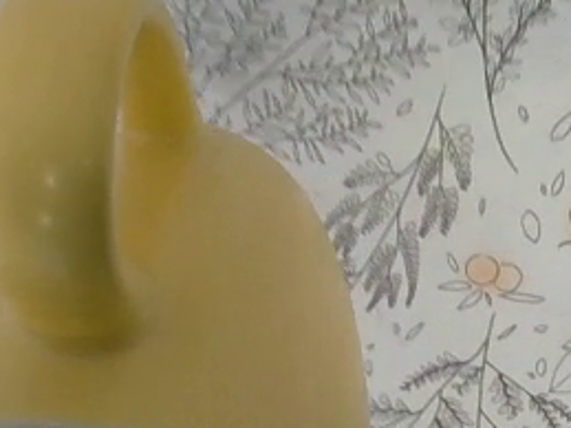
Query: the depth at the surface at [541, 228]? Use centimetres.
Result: The surface at [541, 228] sits about 24.7 centimetres away.
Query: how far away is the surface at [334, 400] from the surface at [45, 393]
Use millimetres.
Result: Roughly 42 millimetres in a straight line.
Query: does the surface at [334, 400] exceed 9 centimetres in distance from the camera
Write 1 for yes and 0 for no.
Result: 1
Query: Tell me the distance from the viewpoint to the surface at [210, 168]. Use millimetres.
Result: Its depth is about 151 millimetres.
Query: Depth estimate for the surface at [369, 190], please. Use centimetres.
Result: Somewhere near 26.6 centimetres.
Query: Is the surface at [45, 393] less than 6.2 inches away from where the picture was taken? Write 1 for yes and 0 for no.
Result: 1
